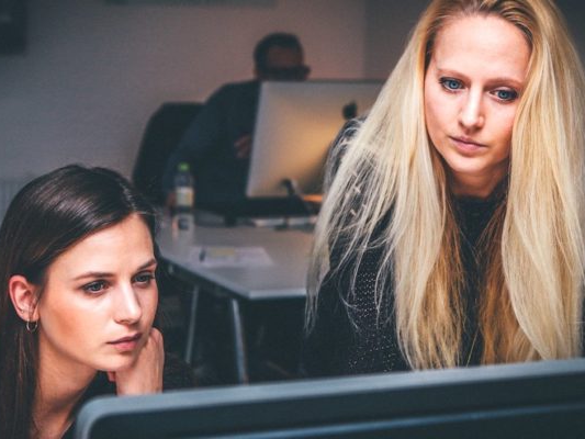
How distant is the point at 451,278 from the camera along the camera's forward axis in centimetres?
126

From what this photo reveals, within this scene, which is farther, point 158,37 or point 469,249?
point 158,37

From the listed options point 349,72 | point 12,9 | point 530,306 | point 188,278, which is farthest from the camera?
point 349,72

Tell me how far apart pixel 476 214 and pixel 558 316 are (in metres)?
0.22

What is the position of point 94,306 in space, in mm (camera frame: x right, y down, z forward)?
(-261, 115, 1188)

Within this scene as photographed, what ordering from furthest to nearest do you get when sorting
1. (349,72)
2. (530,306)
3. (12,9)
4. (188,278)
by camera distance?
1. (349,72)
2. (12,9)
3. (188,278)
4. (530,306)

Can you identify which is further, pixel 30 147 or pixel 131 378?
pixel 30 147

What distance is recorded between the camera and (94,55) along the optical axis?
4.90 m

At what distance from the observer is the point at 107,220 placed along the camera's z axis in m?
1.27

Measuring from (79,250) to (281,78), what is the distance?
2.62 meters

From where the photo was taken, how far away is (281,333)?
10.0ft

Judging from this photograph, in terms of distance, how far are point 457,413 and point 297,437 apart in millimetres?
89

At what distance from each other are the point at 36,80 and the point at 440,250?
13.0 ft

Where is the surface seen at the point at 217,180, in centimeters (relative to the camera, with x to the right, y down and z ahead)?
(-29, -15, 351)

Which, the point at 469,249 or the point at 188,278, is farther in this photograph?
the point at 188,278

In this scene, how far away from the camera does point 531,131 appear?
1.16 metres

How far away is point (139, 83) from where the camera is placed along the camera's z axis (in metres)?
5.01

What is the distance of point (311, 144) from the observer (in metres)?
2.95

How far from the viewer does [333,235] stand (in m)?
1.36

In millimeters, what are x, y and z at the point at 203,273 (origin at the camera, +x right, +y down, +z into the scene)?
(-246, 151, 2503)

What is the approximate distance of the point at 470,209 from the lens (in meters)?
1.32

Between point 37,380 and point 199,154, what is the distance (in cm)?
232

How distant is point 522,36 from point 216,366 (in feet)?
8.06
